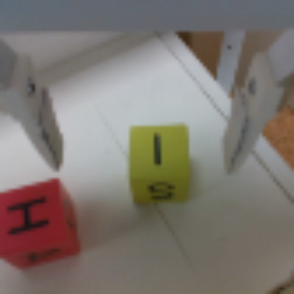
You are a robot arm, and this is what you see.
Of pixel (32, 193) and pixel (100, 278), pixel (32, 193) is higher.
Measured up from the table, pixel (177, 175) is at 0.03 m.
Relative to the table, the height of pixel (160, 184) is 0.03 m.
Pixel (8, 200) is 0.03 m above the table.
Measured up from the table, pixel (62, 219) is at 0.03 m.
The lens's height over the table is 0.21 m.
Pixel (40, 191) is 0.03 m above the table.
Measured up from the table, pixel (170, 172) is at 0.03 m.
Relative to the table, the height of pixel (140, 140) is 0.04 m.
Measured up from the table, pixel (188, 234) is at 0.00 m.
